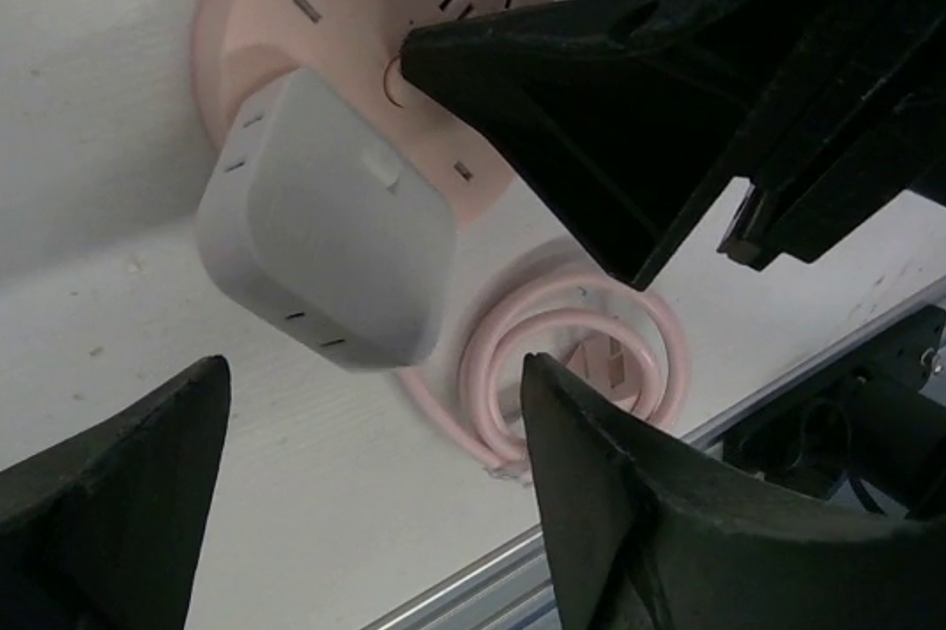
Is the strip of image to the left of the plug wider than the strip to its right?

no

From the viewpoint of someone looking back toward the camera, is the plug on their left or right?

right

